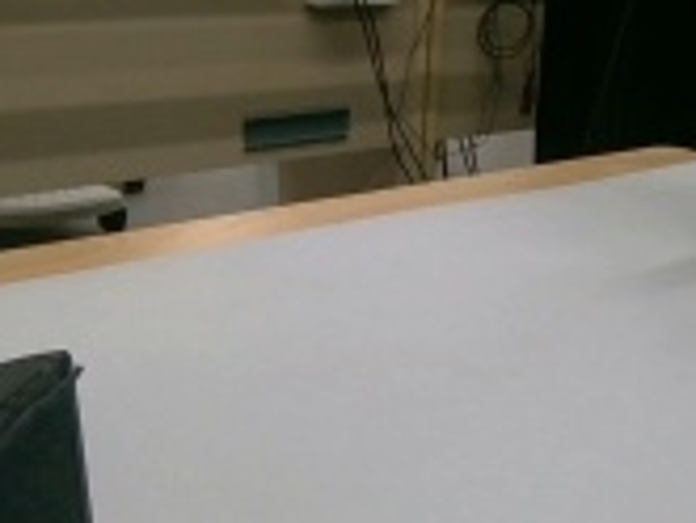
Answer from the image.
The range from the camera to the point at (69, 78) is 1460 mm.
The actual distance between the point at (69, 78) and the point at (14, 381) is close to 1456 mm.
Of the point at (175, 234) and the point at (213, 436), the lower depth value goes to the point at (213, 436).
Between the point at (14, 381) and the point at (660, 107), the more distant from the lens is the point at (660, 107).
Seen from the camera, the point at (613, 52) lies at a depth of 1536 mm.
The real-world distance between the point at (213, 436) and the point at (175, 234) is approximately 252 mm.
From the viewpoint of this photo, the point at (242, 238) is 545 mm away.
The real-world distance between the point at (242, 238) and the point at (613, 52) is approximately 1165 mm.
